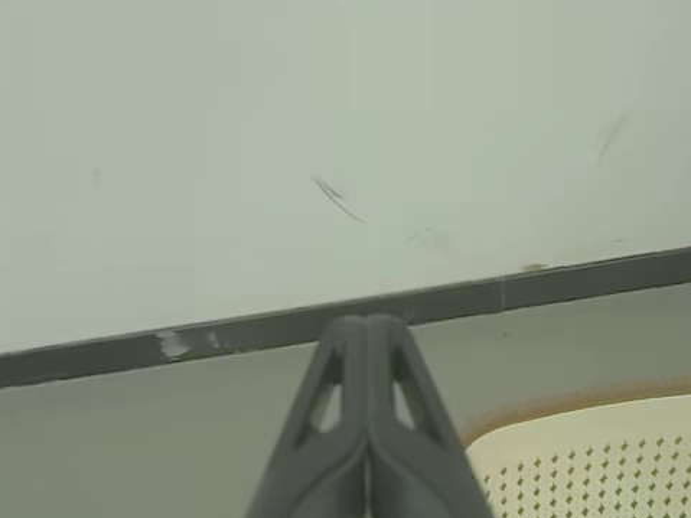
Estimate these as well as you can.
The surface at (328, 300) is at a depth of 0.73 metres.
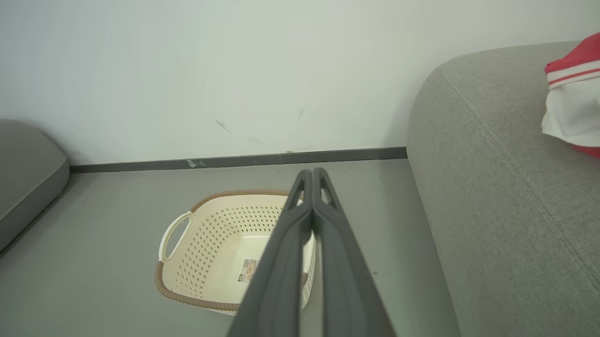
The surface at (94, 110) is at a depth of 0.74 metres.
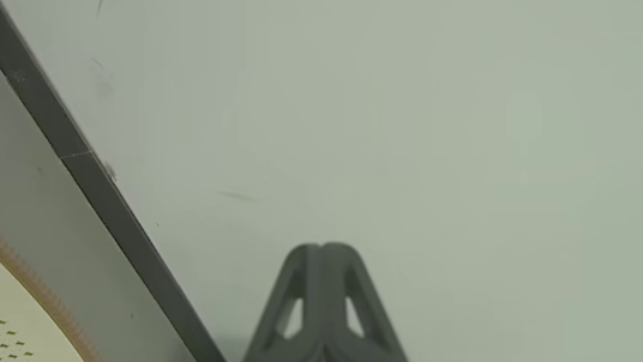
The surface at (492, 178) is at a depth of 0.60 metres.
